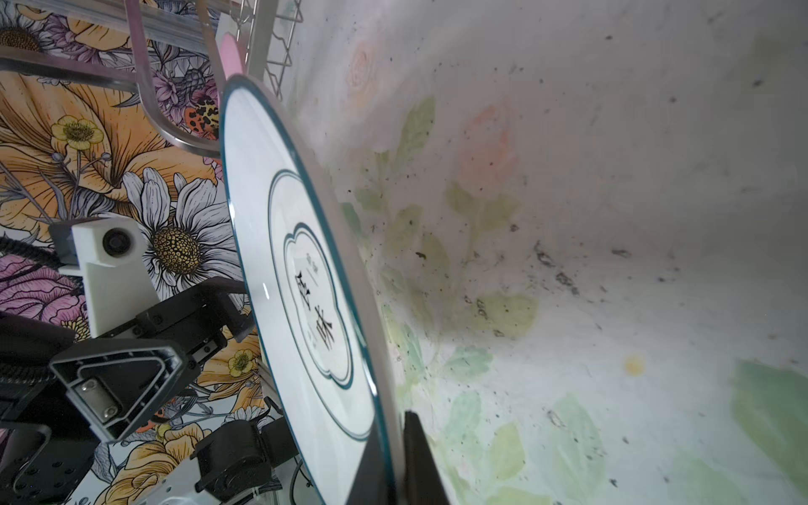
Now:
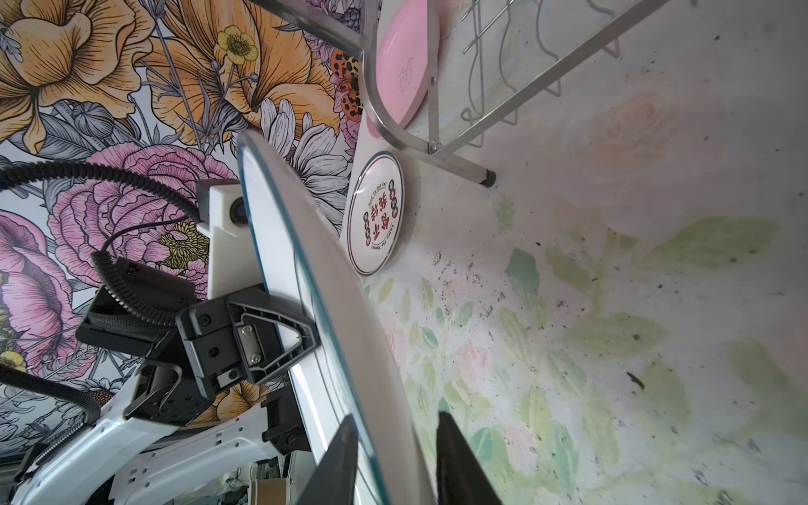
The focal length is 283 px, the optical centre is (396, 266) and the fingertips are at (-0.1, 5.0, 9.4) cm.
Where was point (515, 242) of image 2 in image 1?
[340, 198]
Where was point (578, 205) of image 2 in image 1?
[357, 147]
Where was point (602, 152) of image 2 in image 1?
[355, 99]
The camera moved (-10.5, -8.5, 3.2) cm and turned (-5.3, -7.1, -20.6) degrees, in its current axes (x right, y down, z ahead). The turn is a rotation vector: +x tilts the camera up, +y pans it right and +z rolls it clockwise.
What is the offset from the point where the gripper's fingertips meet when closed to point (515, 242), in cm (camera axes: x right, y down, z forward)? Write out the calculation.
In image 1: (340, 198)
Lens distortion: small
Corrected for the turn = (340, 198) rotated by (5.3, 7.1, 20.6) degrees = (406, 162)
Disparity in x = 406 − 515 = -109 px
Pixels from centre = 406 − 396 = 10 px
Depth = (focal length × move right − pixels from centre × move ahead) ÷ disparity = (283 × (-10.5) − 10 × 3.2) ÷ (-109) = (-2971.5 − 32) ÷ (-109) = -3003.5 ÷ (-109) = 27.6 cm
Right of the camera = (x − centre x) × depth ÷ focal length = (515 − 396) × 27.6 ÷ 283 = 11.6 cm
Down from the camera = (y − centre y) × depth ÷ focal length = (242 − 266) × 27.6 ÷ 283 = -2.3 cm
Offset = (right, down, depth) − fingertips = (11.6, -2.3, 27.6) − (-0.1, 5.0, 9.4) = (11.7, -7.3, 18.2) cm
Between the fingers? no
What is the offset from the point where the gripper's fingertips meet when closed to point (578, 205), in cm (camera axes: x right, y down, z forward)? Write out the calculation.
In image 1: (357, 147)
Lens distortion: small
Corrected for the turn = (357, 147) rotated by (5.3, 7.1, 20.6) degrees = (442, 115)
Disparity in x = 442 − 578 = -136 px
Pixels from centre = 442 − 396 = 46 px
Depth = (focal length × move right − pixels from centre × move ahead) ÷ disparity = (283 × (-10.5) − 46 × 3.2) ÷ (-136) = (-2971.5 − 147.2) ÷ (-136) = -3118.7 ÷ (-136) = 22.9 cm
Right of the camera ≈ 14.8 cm
Down from the camera ≈ -4.6 cm
Offset = (right, down, depth) − fingertips = (14.8, -4.6, 22.9) − (-0.1, 5.0, 9.4) = (14.9, -9.6, 13.5) cm
Between the fingers? no
